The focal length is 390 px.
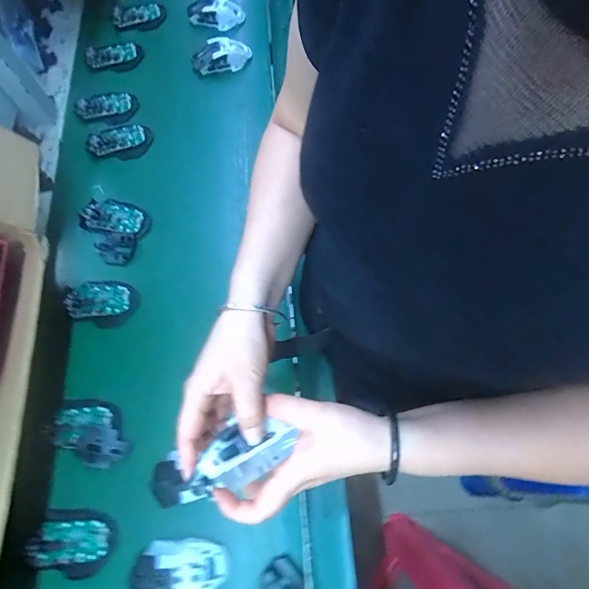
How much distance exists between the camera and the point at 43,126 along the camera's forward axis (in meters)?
0.73

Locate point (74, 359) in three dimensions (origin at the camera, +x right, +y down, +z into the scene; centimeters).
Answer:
(-32.2, 9.5, 57.7)

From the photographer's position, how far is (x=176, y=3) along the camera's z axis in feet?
2.72

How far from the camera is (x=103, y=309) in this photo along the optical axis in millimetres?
606

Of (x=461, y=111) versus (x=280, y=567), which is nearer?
(x=461, y=111)

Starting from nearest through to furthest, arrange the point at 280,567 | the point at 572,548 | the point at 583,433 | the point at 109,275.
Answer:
the point at 583,433 → the point at 280,567 → the point at 109,275 → the point at 572,548

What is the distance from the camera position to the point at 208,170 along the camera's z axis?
27.68 inches

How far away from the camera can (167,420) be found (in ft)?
1.84

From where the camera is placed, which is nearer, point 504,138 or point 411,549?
point 504,138

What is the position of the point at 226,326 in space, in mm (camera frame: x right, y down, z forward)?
(-55, 26, 321)

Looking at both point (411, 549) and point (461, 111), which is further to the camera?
point (411, 549)

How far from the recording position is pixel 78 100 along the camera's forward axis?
0.74m

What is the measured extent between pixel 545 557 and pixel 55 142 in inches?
62.61

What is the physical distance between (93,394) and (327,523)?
36.6cm

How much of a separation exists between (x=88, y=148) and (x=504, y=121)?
0.74 m

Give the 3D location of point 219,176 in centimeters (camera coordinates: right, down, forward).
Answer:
(-13.3, -20.7, 69.5)

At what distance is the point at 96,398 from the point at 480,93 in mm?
579

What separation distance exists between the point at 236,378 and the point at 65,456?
0.38 meters

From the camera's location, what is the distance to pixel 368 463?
29.8 centimetres

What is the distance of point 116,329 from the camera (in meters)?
0.61

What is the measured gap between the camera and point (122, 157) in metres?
0.71

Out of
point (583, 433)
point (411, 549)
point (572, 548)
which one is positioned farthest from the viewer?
point (572, 548)

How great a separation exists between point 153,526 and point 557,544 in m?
1.21
